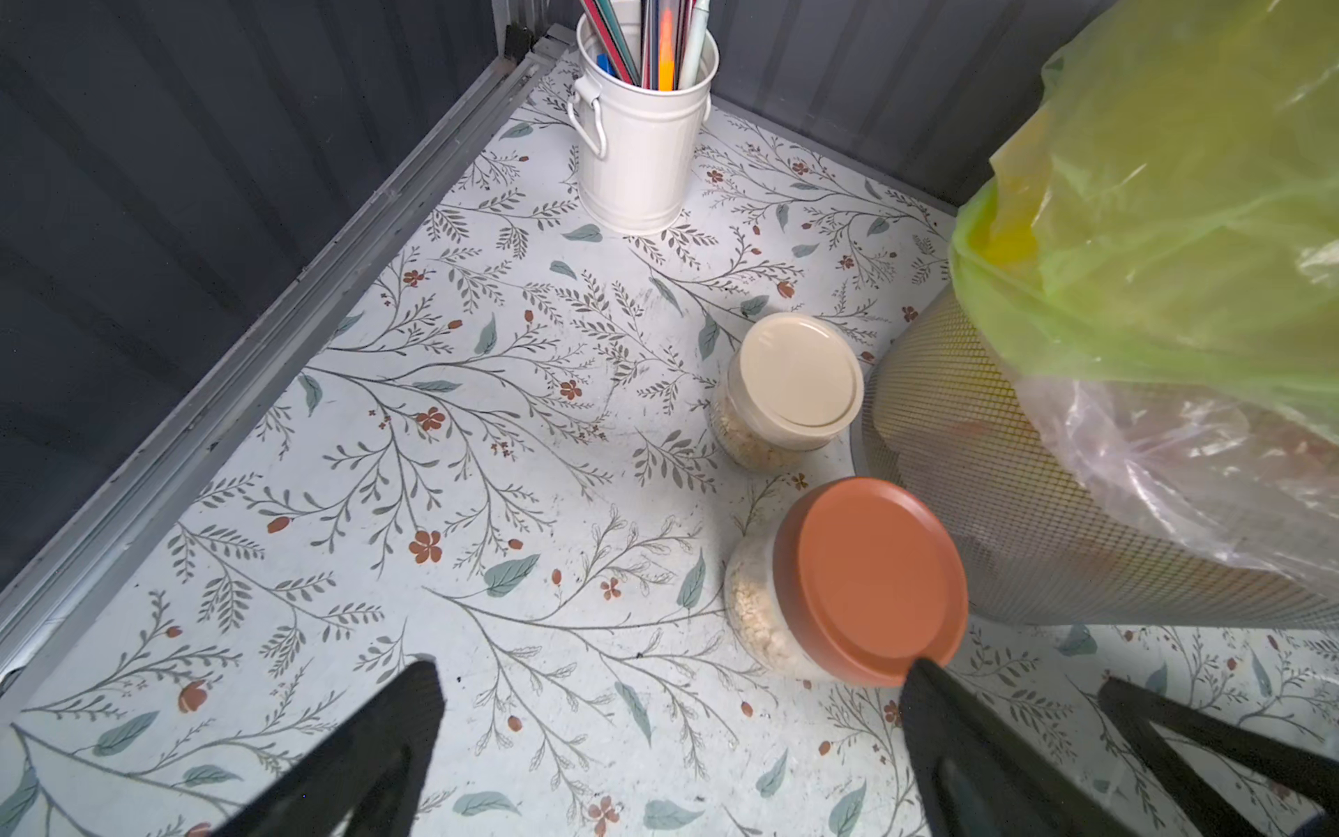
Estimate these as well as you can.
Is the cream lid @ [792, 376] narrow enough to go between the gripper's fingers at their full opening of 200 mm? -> Yes.
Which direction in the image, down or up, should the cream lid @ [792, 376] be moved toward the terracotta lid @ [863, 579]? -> Down.
